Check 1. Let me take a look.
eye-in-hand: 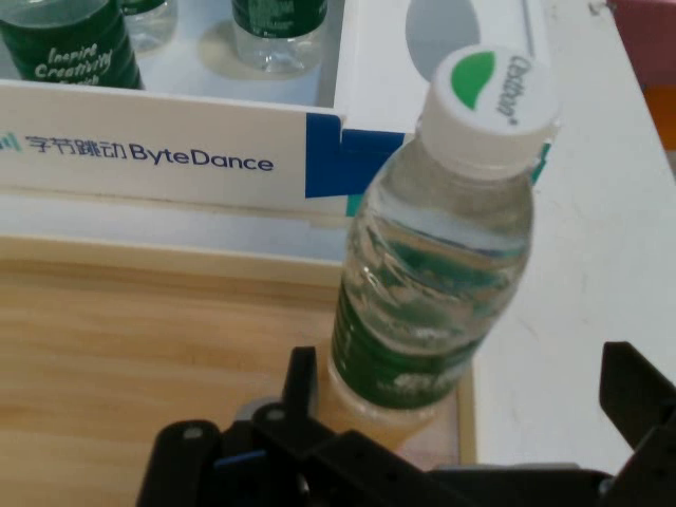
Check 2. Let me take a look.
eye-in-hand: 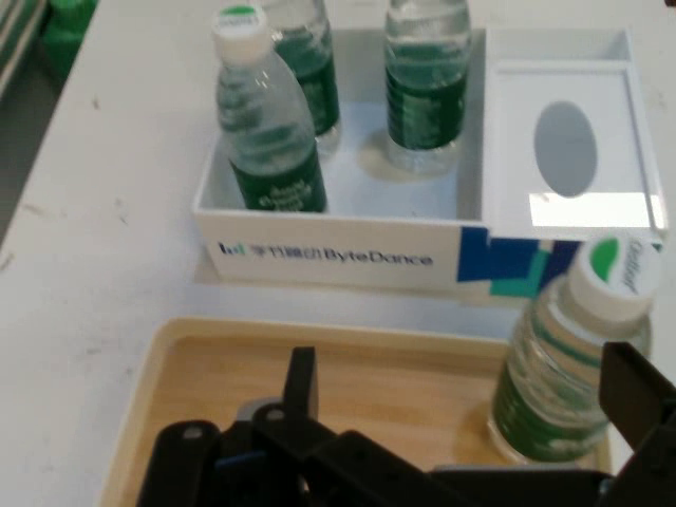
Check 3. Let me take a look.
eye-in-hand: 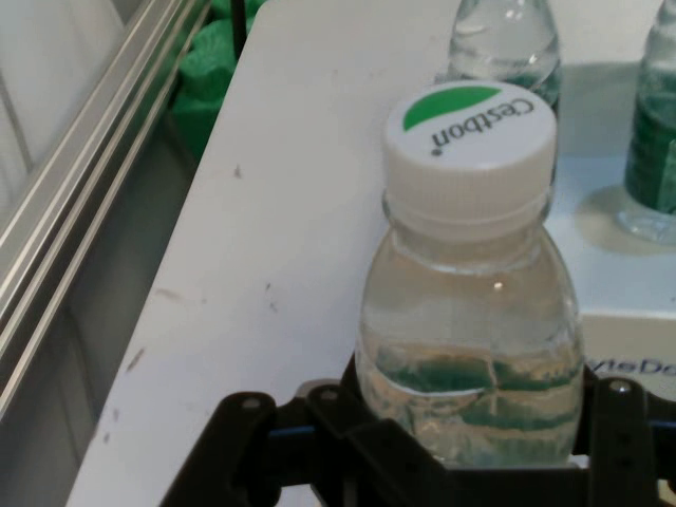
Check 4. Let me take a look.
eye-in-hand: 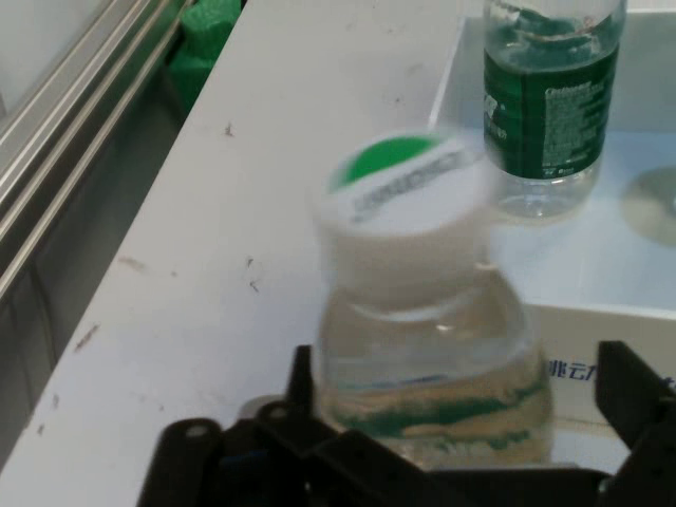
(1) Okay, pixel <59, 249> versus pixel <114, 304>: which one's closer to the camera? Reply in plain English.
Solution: Pixel <114, 304>, I think.
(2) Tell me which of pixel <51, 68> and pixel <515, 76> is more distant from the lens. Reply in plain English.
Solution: Pixel <51, 68>.
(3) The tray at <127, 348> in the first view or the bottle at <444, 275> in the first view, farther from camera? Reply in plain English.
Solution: Farther: the tray
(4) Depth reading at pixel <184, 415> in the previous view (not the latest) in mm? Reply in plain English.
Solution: It's about 387 mm away.
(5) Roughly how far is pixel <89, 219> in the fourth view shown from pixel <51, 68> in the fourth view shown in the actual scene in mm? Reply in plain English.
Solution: I get 166 mm.
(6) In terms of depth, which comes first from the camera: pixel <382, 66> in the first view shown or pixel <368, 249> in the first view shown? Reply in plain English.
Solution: Pixel <368, 249> in the first view shown is the nearer one.
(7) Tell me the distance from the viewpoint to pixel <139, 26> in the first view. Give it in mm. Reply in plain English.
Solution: I'd say 402 mm.
